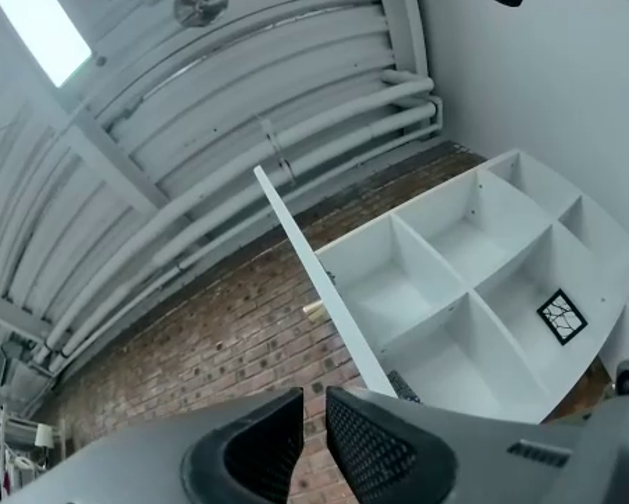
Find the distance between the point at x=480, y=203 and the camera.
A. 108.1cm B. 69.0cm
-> B.
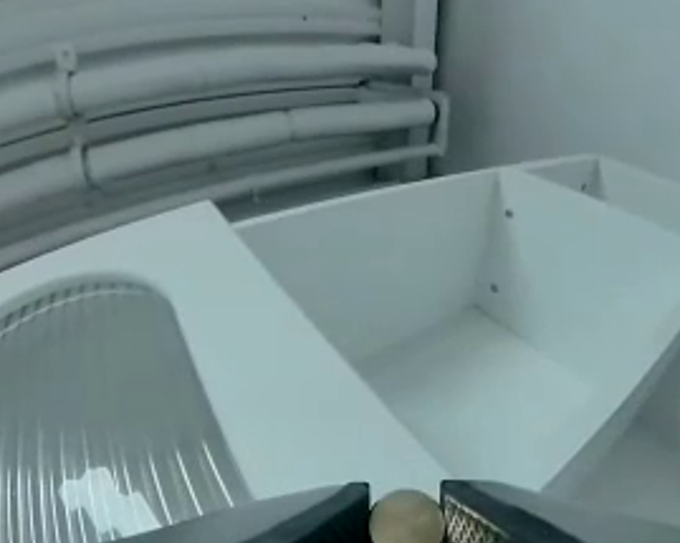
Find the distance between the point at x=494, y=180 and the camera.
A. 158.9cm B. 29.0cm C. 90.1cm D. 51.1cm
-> D.
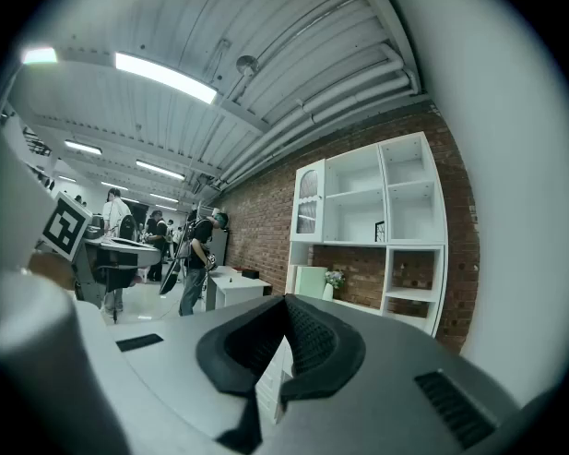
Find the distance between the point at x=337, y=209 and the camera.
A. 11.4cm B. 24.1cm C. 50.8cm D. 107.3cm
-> D.
